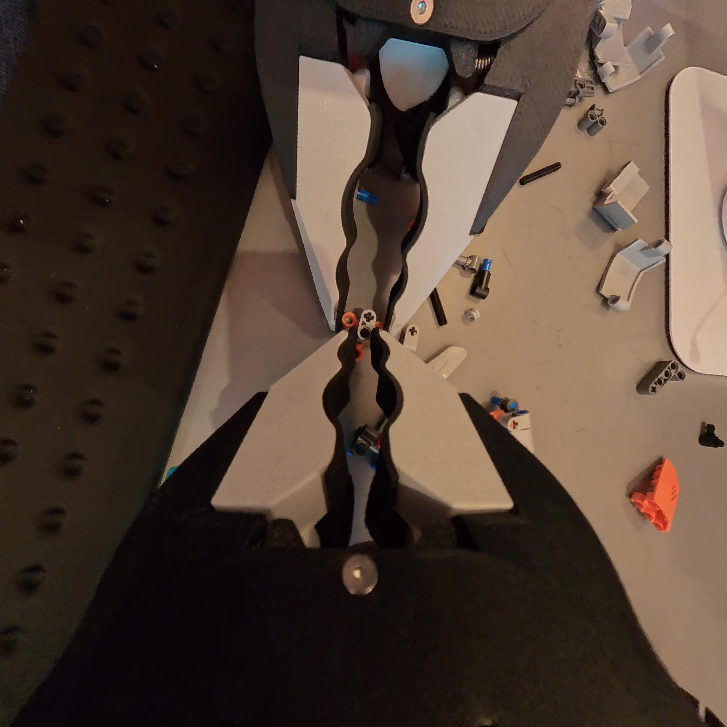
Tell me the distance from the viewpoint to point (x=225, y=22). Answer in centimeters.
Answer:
~14.2 cm
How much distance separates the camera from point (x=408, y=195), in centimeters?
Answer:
~17.9 cm
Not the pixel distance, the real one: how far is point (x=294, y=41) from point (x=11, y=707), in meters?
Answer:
~0.248 m
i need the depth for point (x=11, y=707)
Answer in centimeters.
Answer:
~11.2 cm
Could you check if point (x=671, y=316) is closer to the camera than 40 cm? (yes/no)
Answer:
yes
